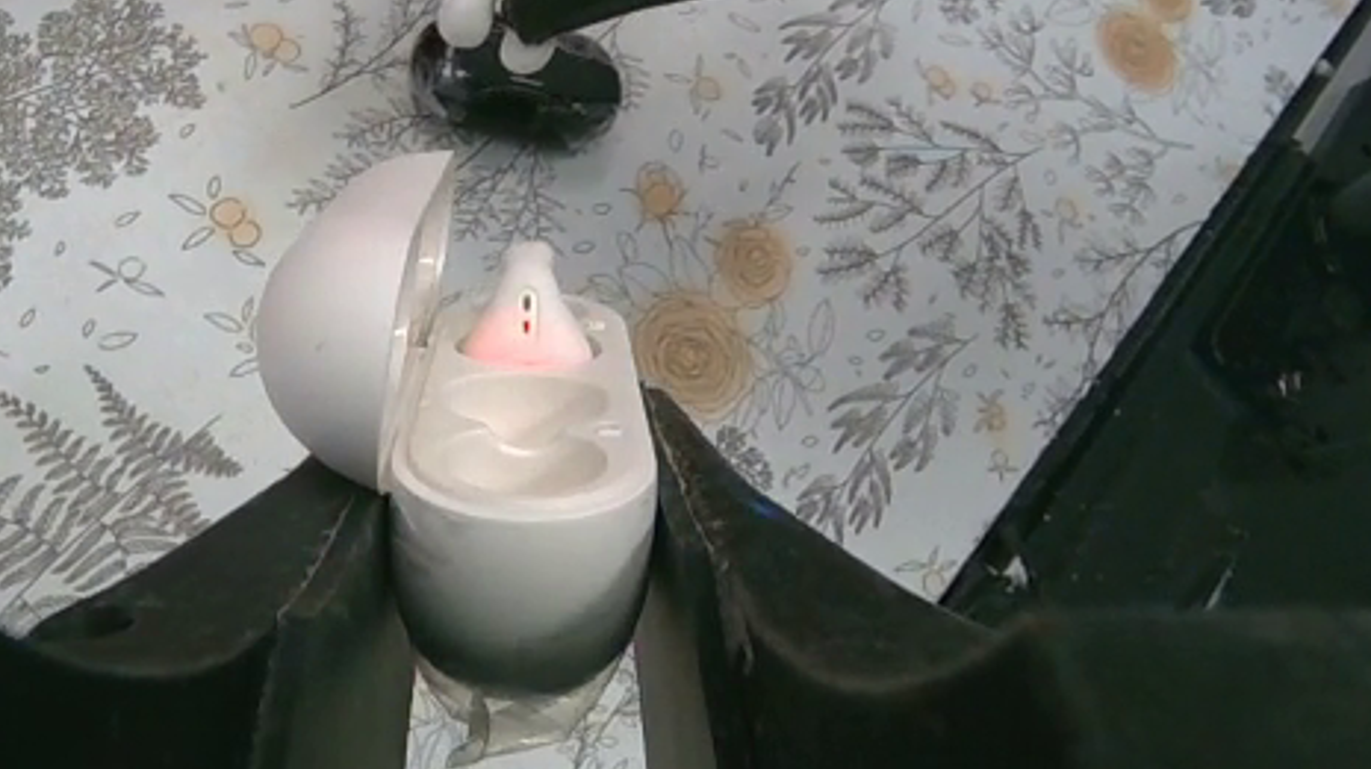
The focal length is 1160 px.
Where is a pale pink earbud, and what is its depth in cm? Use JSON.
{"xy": [523, 331], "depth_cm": 12.5}
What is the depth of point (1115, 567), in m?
0.38
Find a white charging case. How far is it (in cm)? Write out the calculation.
Pixel: (517, 478)
Opposite edges: (343, 188), (619, 651)
Size in pixels = √((619 − 343)² + (651 − 188)²) = 539 px
Real size ≈ 5.1 cm
Depth = focal length × real size ÷ size in pixels = 1160 × 5.1 ÷ 539 = 11.0 cm
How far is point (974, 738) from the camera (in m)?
0.04
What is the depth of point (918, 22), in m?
0.45
